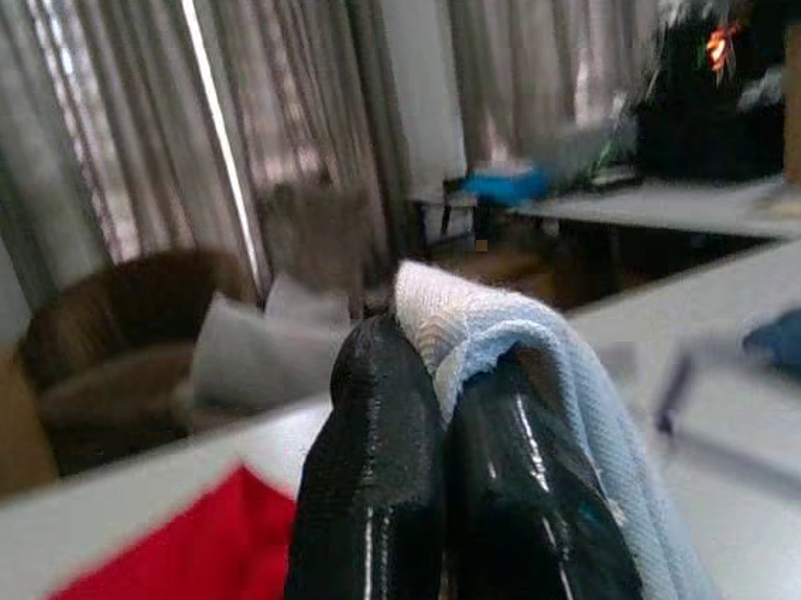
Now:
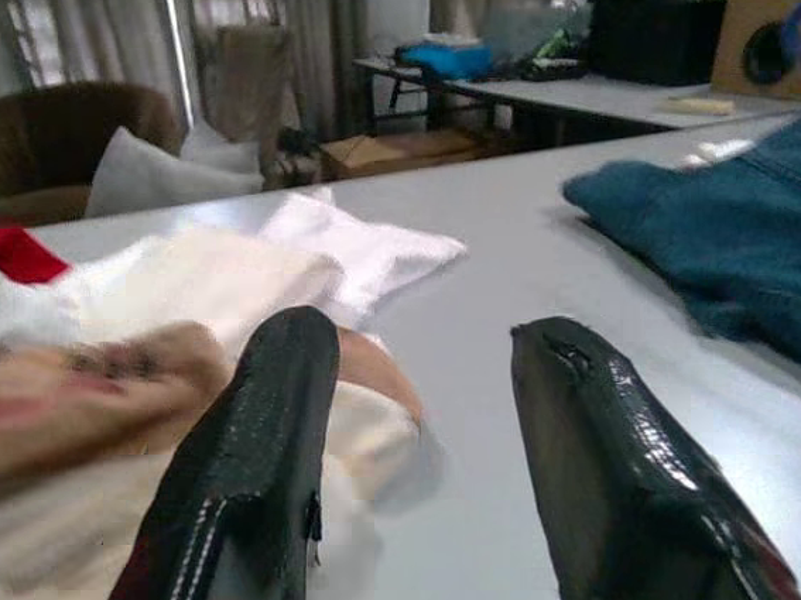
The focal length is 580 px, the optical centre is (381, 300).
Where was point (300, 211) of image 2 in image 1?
hidden
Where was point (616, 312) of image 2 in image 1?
out of view
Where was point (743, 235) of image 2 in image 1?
out of view
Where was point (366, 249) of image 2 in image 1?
hidden
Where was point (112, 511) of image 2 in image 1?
out of view
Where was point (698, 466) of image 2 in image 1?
on the gripper
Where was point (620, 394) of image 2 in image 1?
on the gripper
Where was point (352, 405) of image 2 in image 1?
out of view
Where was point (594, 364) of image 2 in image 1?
on the gripper
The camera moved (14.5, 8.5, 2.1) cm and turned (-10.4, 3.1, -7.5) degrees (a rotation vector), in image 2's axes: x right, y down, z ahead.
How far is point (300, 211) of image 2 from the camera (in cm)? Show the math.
In image 1: hidden, so can't triangulate
Depth ≈ 61.8 cm
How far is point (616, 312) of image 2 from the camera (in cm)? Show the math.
In image 1: out of view, so can't triangulate
Depth ≈ 41.8 cm
